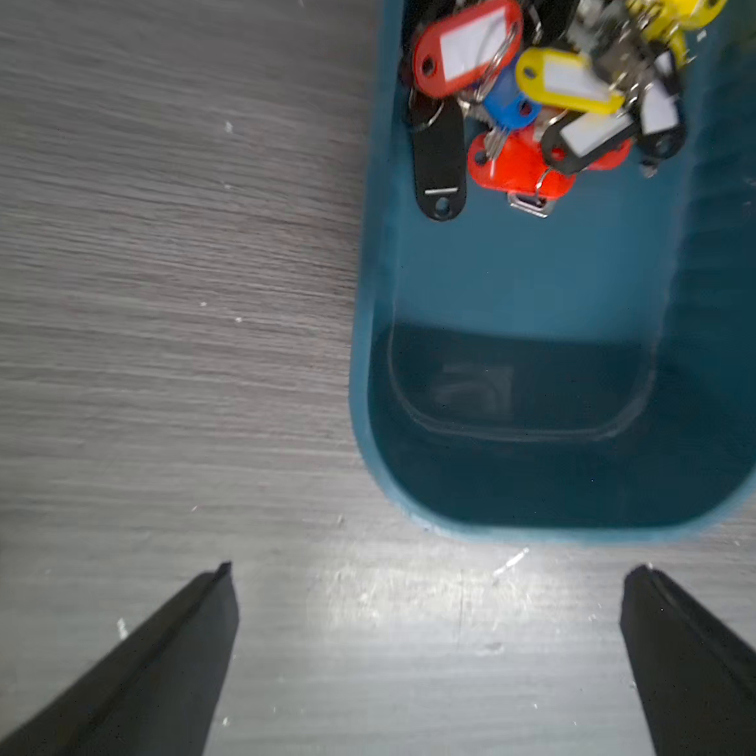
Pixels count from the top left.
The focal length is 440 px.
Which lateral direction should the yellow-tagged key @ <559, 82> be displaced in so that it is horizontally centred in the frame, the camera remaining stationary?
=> left
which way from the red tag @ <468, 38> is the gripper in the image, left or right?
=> left
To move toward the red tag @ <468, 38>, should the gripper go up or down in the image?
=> up
